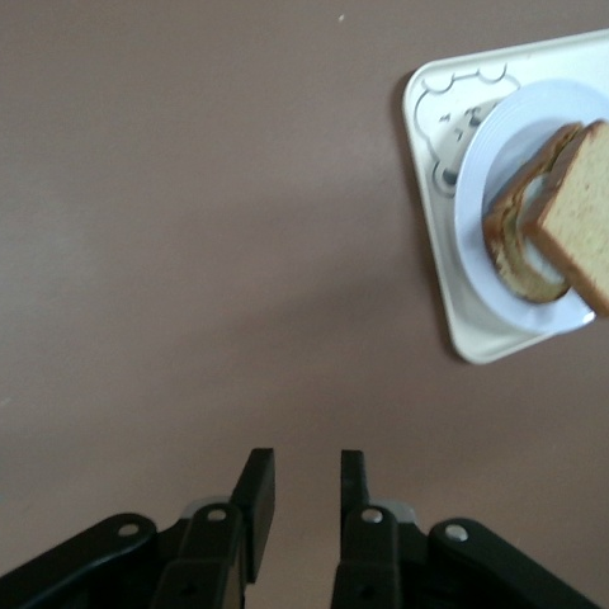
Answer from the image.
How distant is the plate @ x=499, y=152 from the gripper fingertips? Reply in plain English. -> It measures 35.4 centimetres.
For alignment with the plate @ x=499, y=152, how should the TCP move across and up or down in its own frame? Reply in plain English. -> Go 14.8 centimetres to the right and 17.4 centimetres up.
